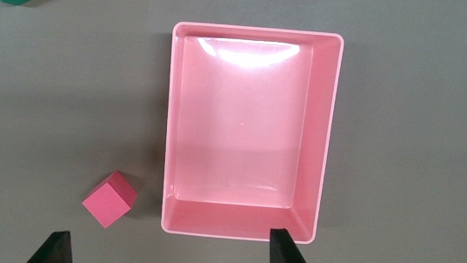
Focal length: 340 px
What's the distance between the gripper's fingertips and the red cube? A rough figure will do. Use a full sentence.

Right now, the red cube is 43 cm from the gripper tips.

